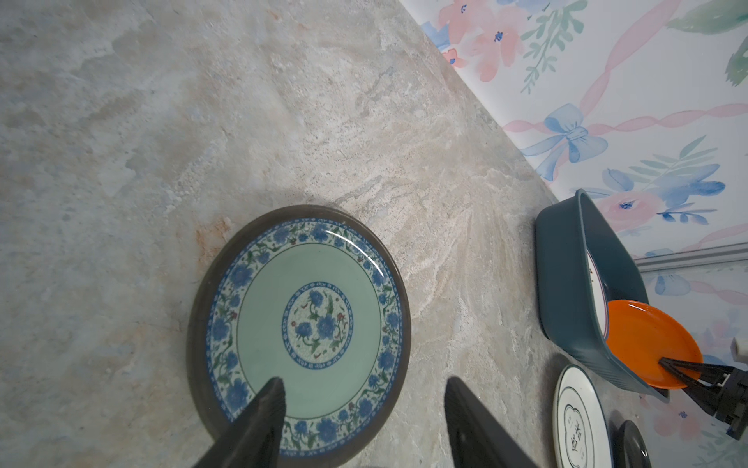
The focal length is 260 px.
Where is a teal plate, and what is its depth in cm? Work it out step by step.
Pixel: (300, 311)
Edges: (198, 292), (404, 376)
Apparent size = sqrt((404 - 198)^2 + (376 - 292)^2) = 222 px
Physical size ≈ 14.8 cm
Depth = focal length * physical size / apparent size = 260 * 14.8 / 222 = 17.3 cm
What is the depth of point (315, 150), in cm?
21.6
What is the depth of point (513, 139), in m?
0.528
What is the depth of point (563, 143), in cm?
51.2
